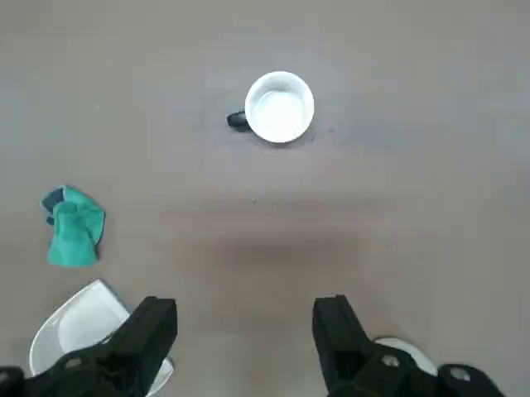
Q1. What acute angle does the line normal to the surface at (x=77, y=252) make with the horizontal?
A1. 65 deg

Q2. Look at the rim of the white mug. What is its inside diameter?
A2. 3.5 inches

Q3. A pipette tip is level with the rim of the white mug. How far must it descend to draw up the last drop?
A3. 2.7 inches

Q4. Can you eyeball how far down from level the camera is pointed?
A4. 80 deg

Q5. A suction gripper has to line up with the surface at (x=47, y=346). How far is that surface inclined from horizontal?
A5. 51 deg

